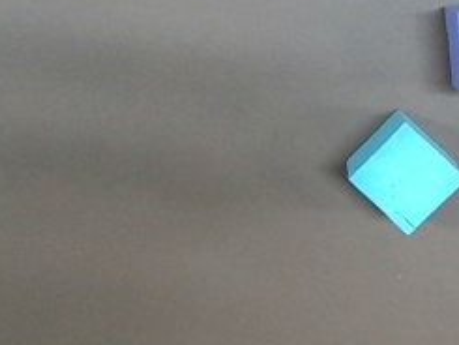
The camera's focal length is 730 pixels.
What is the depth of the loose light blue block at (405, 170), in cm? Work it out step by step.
Actual span: about 6.1 cm
Edge pixels: (373, 203), (434, 142)
Span in the image = sqrt((434 - 373)^2 + (203 - 142)^2) = 86 px
Distance from the camera = focal length * actual span / span in the image = 730 * 6.1 / 86 = 51.8 cm
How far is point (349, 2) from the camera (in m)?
0.551
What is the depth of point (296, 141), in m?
0.574
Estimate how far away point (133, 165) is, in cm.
58.6
